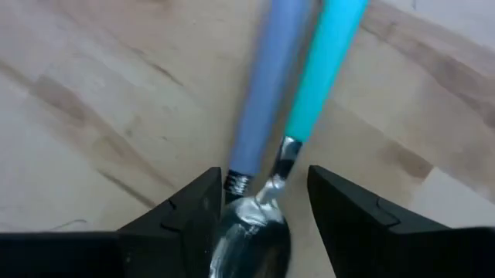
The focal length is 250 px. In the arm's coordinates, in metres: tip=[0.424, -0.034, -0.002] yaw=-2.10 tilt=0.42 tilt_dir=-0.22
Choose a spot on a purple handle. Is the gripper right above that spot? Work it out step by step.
Purple handle: at (263, 93)
Going straight down, the gripper lands at: (273, 181)
Gap right in the picture ≈ -0.004 m
Gap up in the picture ≈ 0.039 m
Picture right, in the arm's axes = (cos(yaw), sin(yaw)) = (cos(-2.10), sin(-2.10)) = (-0.505, -0.863)
Picture up, in the arm's axes = (-sin(yaw), cos(yaw)) = (0.863, -0.505)
Move = gap right × picture right + gap up × picture up = -0.004 × (-0.505, -0.863) + 0.039 × (0.863, -0.505) = (0.036, -0.016) m
Goal = tip + move = (0.424, -0.034) + (0.036, -0.016) = (0.460, -0.050) m
Distance to move = √(0.036² + (-0.016)²) = 0.039 m
Lined up (within 0.02 m)? 0.039 ≥ 0.02, so no
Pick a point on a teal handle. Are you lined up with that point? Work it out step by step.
Teal handle: at (325, 70)
Going straight down, the gripper lands at: (273, 181)
Gap right in the picture ≈ 0.020 m
Gap up in the picture ≈ 0.044 m
Picture right, in the arm's axes = (cos(yaw), sin(yaw)) = (cos(-2.10), sin(-2.10)) = (-0.505, -0.863)
Picture up, in the arm's axes = (-sin(yaw), cos(yaw)) = (0.863, -0.505)
Move = gap right × picture right + gap up × picture up = 0.020 × (-0.505, -0.863) + 0.044 × (0.863, -0.505) = (0.028, -0.039) m
Goal = tip + move = (0.424, -0.034) + (0.028, -0.039) = (0.452, -0.073) m
Distance to move = √(0.028² + (-0.039)²) = 0.048 m
Lined up (within 0.02 m)? 0.048 ≥ 0.02, so no
